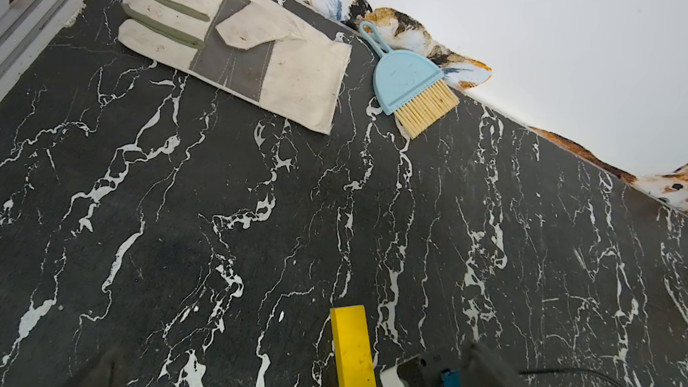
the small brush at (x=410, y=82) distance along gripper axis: 0.382 m
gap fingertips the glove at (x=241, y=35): 0.353 m
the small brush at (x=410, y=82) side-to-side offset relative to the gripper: 0.148 m to the right
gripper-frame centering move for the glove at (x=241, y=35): 0.062 m to the left, 0.040 m up
